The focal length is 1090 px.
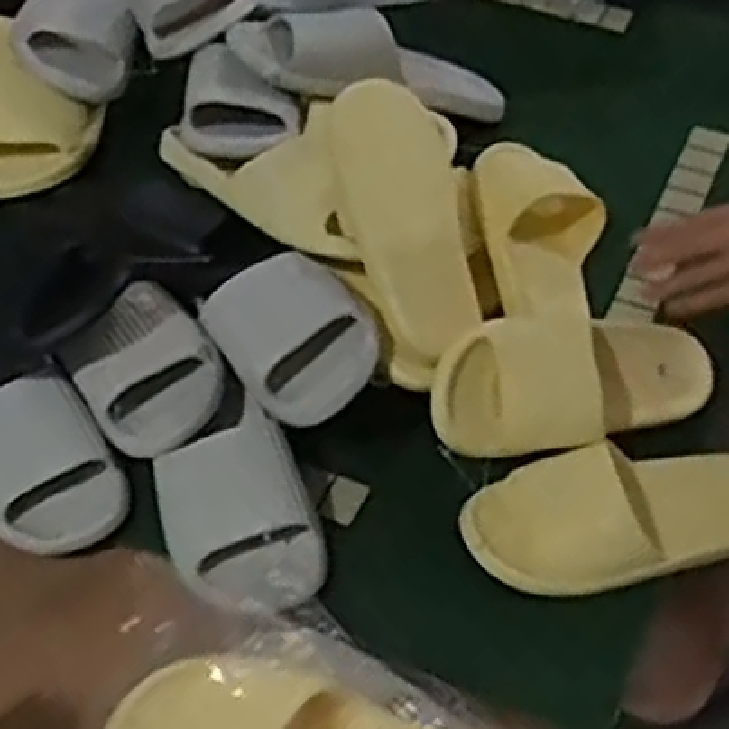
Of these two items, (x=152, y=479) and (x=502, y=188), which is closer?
(x=152, y=479)

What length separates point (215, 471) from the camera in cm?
84.9

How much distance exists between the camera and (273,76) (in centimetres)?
100.9

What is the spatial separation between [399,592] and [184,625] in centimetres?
19.2

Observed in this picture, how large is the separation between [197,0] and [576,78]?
0.461 meters

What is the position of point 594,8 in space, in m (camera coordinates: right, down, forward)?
(0.276, -0.426, 1.308)

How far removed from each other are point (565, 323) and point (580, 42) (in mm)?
548

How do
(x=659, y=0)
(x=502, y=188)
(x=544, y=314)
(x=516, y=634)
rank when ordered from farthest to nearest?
1. (x=659, y=0)
2. (x=502, y=188)
3. (x=544, y=314)
4. (x=516, y=634)

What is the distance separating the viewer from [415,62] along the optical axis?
1.147 metres

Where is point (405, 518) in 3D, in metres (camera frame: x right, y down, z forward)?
(0.032, 0.122, 0.855)

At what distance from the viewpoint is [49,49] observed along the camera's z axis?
3.709 feet

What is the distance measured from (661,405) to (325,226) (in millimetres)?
315

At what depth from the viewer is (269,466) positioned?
2.781 feet

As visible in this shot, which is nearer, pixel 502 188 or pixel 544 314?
pixel 544 314

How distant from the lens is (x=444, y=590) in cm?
82.7

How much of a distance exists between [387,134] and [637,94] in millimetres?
493

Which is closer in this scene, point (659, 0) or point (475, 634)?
point (475, 634)

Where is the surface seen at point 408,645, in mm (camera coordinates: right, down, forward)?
(34, 214, 824)

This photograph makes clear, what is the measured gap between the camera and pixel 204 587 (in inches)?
32.19

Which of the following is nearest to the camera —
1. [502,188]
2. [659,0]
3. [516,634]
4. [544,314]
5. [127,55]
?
[516,634]

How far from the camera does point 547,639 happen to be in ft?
2.626

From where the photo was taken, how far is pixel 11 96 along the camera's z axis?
1.136 meters

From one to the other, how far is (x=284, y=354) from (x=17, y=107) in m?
0.461
